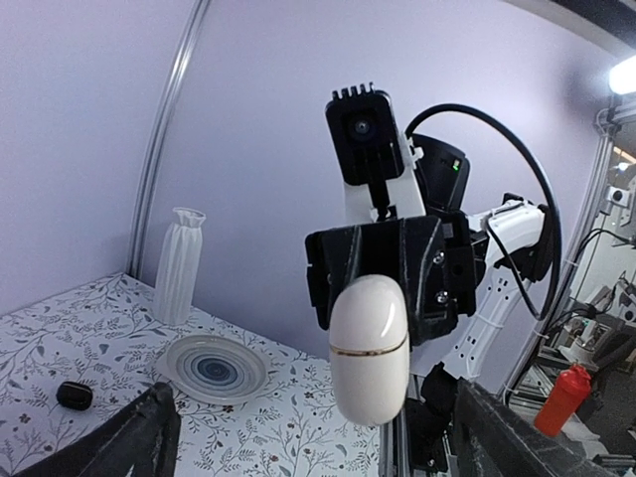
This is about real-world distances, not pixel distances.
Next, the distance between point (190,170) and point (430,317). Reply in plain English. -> approx 73.8 cm
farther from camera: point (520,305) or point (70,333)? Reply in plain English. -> Point (520,305) sits farther back.
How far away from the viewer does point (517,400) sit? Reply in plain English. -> It's about 70.0 cm away.
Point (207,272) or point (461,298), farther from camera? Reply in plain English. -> Point (207,272) lies farther out.
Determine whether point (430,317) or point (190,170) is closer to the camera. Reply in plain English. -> Point (430,317) is closest.
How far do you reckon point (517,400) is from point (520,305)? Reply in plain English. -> The distance is about 27.6 cm.
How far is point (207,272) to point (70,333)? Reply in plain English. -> Close to 37.2 cm.
